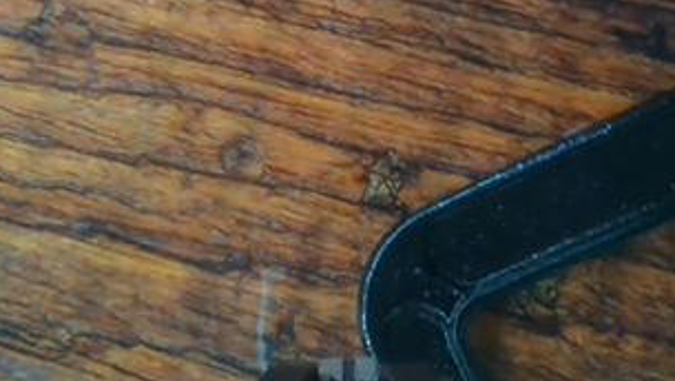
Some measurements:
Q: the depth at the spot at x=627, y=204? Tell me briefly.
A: The depth of the spot at x=627, y=204 is 16in.
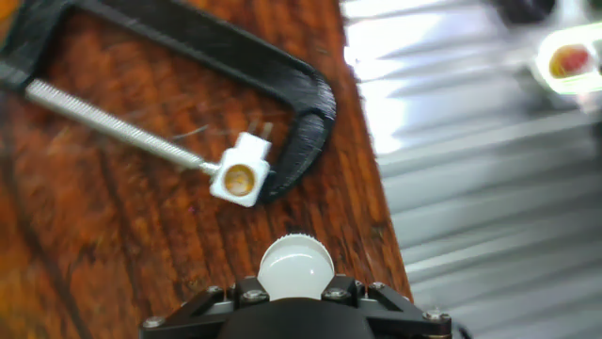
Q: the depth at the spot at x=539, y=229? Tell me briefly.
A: The depth of the spot at x=539, y=229 is 18in.
